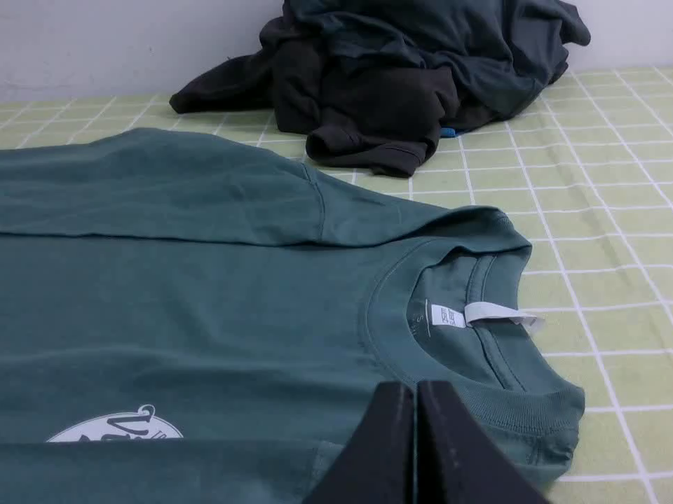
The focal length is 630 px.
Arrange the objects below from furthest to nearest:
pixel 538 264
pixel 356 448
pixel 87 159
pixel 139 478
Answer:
pixel 87 159 > pixel 538 264 > pixel 139 478 > pixel 356 448

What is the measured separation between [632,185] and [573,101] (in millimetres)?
197

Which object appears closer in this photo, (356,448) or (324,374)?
(356,448)

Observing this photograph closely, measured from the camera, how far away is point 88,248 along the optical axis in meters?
0.464

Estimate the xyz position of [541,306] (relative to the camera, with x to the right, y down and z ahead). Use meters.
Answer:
(0.119, 0.032, 0.360)

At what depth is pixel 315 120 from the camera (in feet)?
1.934

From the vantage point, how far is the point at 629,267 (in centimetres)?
38.5

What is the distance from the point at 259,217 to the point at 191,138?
0.332ft

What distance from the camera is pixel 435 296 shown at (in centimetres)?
37.5

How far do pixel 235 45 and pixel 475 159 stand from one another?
32.7 centimetres

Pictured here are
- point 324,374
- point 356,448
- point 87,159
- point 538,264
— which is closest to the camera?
point 356,448

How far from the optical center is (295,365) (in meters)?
0.334

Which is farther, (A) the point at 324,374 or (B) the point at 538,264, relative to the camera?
(B) the point at 538,264

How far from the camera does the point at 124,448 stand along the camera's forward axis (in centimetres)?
30.2

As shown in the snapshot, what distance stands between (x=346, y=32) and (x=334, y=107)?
0.067 m

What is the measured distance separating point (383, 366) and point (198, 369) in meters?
0.096

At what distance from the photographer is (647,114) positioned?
23.51 inches

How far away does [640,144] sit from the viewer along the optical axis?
0.540 metres

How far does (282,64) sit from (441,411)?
537 millimetres

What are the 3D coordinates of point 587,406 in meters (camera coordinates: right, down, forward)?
(0.119, 0.073, 0.292)

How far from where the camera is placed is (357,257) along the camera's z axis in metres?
0.421

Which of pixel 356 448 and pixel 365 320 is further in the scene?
pixel 365 320

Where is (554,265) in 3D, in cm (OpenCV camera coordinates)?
(13.9, 0.9, 39.5)
